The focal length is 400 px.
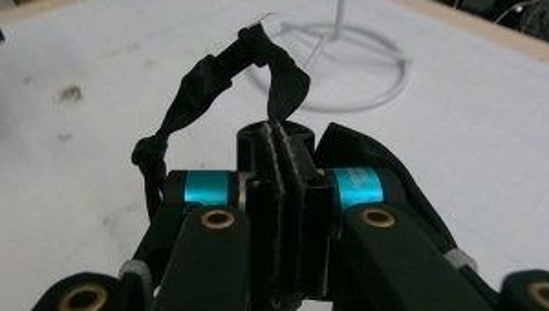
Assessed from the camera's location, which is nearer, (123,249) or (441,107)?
(123,249)

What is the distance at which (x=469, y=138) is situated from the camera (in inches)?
11.52

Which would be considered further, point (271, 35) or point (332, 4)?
point (332, 4)

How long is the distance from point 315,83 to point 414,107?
78 mm

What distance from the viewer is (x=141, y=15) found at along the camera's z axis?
0.422 m

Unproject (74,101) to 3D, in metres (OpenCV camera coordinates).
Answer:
(-0.167, -0.045, 0.313)

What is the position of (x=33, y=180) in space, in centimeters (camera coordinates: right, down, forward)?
(-16.3, 1.7, 25.3)

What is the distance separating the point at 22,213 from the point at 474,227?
27.0cm

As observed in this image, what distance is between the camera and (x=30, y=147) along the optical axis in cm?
27.4

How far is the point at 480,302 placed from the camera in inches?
2.16

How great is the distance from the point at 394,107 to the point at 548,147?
0.101 metres

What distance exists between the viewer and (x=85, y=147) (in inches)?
10.84

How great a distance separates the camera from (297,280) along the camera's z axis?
85 millimetres

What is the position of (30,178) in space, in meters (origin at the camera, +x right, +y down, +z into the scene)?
(-0.166, 0.016, 0.253)

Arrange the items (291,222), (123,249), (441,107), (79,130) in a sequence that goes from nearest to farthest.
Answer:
(291,222), (123,249), (79,130), (441,107)

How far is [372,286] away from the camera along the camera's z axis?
6.2 cm

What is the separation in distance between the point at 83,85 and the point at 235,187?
298 millimetres

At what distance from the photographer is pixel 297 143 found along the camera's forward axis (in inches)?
3.75

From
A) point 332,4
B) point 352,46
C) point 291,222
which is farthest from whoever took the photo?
point 332,4

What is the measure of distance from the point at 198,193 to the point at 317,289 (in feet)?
0.105

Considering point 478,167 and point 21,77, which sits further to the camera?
point 21,77

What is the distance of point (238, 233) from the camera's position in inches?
2.61

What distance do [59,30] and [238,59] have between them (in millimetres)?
353
